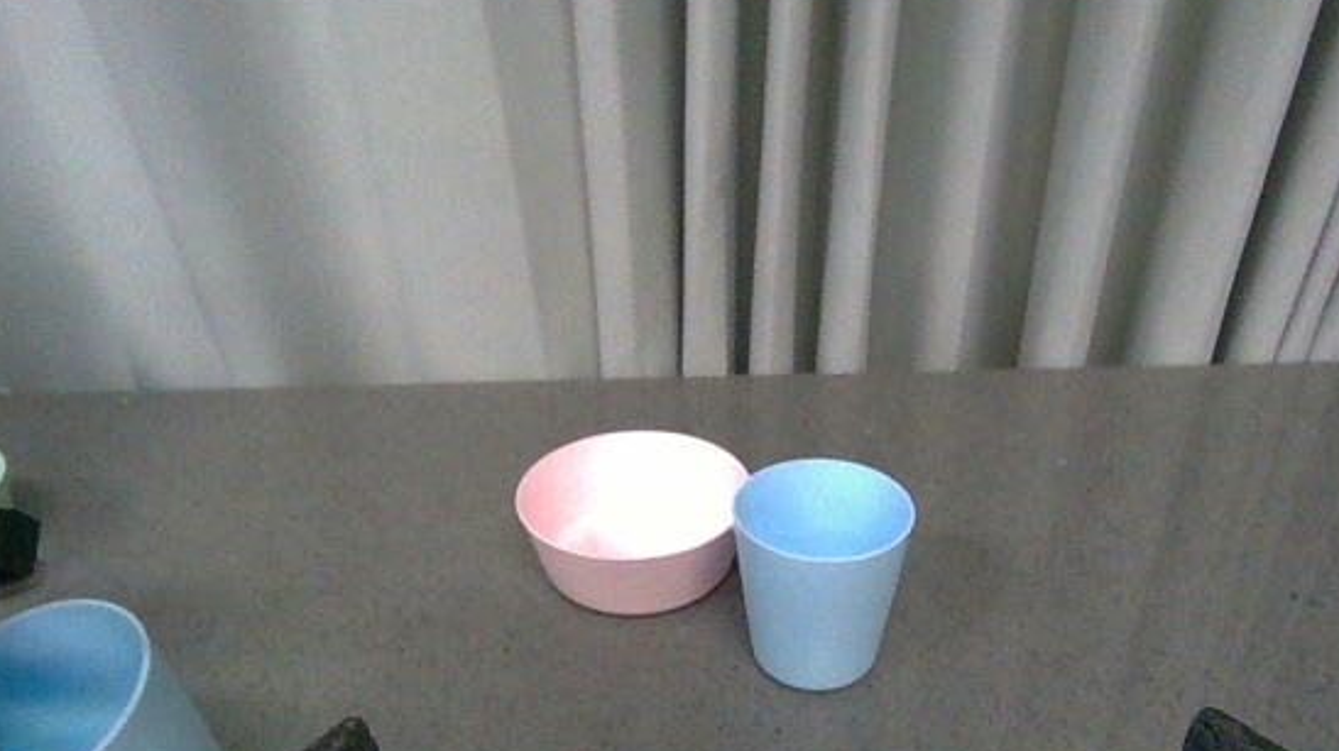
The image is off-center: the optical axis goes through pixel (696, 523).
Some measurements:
Q1. How is the cup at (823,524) positioned relative to the camera? Give its x, y, z in mm, where the axes are x right, y down, z forward.
A1. (60, 1, 456)

